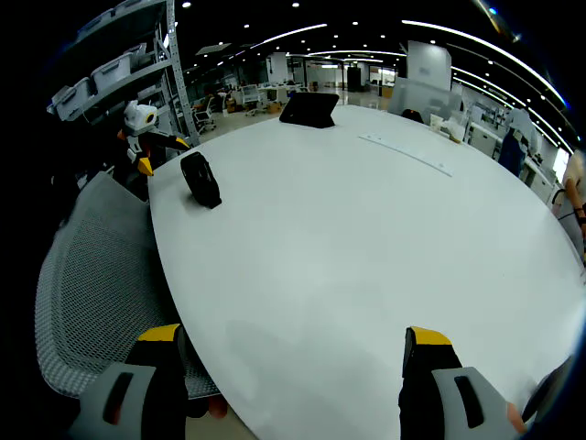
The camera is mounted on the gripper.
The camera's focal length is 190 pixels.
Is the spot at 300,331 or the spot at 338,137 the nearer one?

The spot at 300,331 is closer to the camera.

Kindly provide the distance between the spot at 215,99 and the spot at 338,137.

Roughly 413.2 centimetres in a straight line.

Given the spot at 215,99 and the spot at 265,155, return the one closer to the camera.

The spot at 265,155, by the look of it.

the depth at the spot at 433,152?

45.9 centimetres from the camera.

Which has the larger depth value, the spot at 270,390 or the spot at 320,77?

I'd go with the spot at 320,77.

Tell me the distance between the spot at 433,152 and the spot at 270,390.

That's roughly 68.7 centimetres.

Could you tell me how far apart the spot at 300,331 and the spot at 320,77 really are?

roughly 622.0 centimetres

